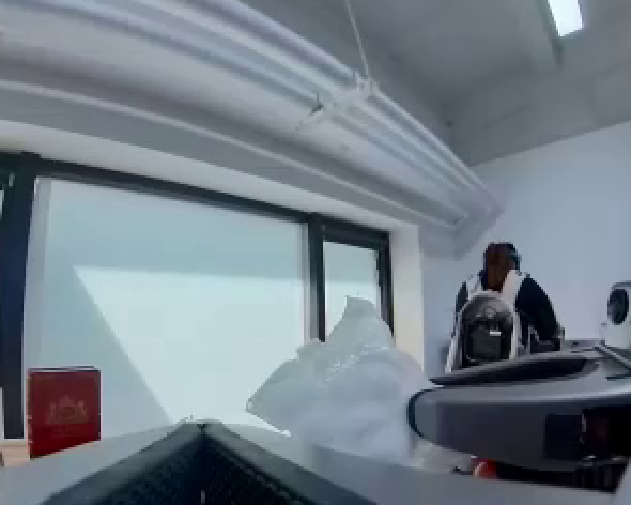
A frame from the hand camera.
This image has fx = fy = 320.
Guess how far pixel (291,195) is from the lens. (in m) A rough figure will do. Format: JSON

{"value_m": 1.81}

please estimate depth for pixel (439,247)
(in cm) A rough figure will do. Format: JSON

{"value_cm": 305}

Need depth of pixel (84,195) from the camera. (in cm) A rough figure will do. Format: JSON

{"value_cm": 116}

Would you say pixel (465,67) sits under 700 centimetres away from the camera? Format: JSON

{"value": true}

